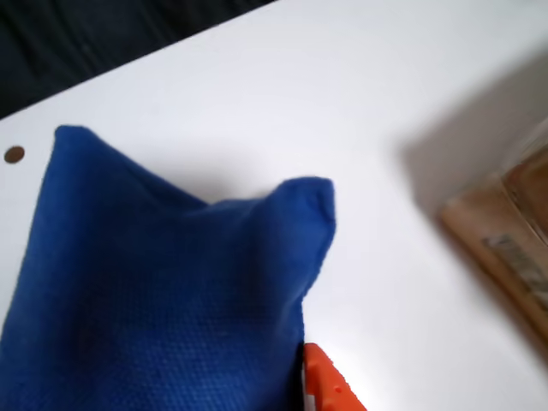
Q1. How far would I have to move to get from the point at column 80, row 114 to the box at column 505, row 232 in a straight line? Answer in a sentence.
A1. The direct distance between the point at column 80, row 114 and the box at column 505, row 232 works out to 17.2 cm.

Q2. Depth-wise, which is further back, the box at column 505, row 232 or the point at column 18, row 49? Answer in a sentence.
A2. Of the box at column 505, row 232 and the point at column 18, row 49, the more distant from the viewpoint is the point at column 18, row 49.

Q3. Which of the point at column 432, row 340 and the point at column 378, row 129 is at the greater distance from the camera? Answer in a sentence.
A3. Looking at the point at column 432, row 340 and the point at column 378, row 129, the one further back is the point at column 378, row 129.

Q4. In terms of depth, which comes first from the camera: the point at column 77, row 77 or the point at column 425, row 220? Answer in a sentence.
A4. Between the point at column 77, row 77 and the point at column 425, row 220, the lens is nearest to the point at column 425, row 220.

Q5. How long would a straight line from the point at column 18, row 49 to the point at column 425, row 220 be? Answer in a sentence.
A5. The real-world distance between the point at column 18, row 49 and the point at column 425, row 220 is approximately 24.5 cm.

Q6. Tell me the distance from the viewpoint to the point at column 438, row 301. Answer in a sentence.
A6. The camera depth at the point at column 438, row 301 is 11.4 cm.

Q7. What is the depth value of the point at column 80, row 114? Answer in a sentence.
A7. The point at column 80, row 114 has a depth from the camera of 13.5 cm.

